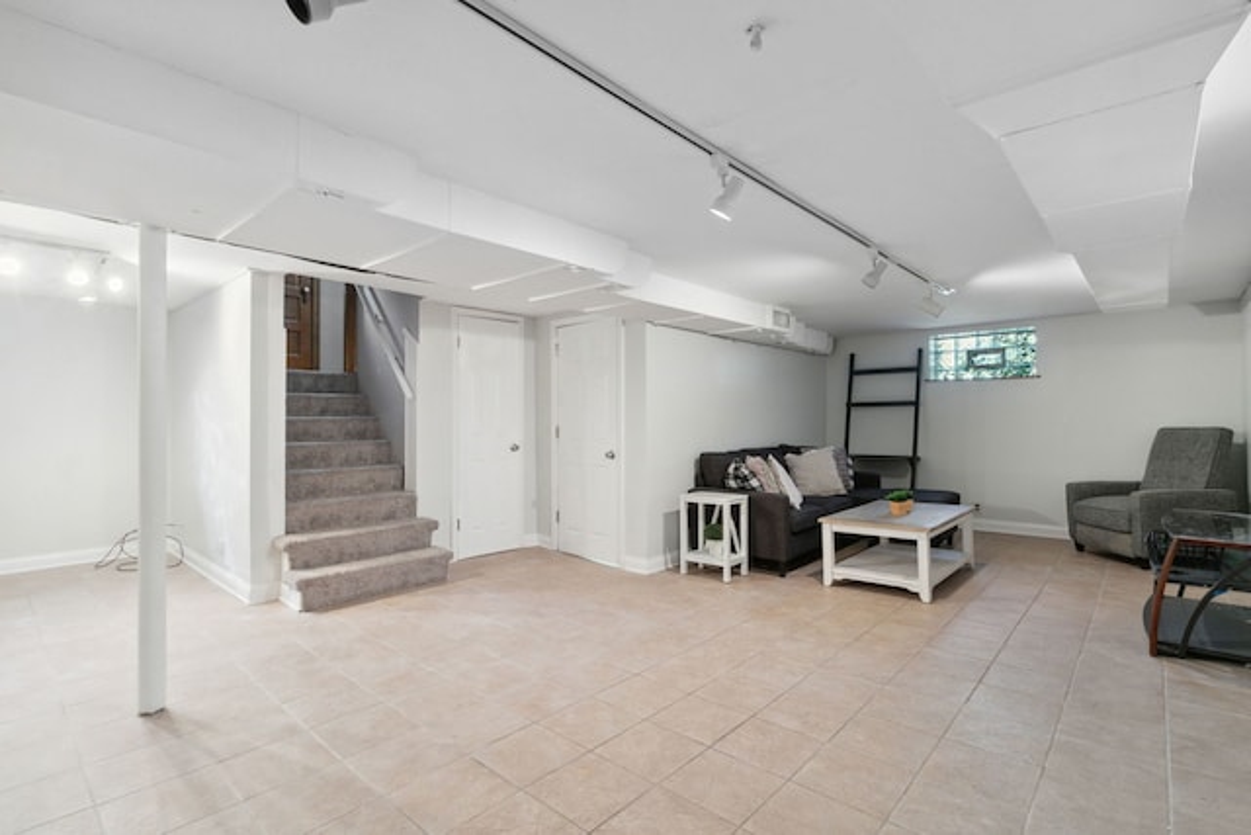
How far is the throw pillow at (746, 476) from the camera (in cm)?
489.8
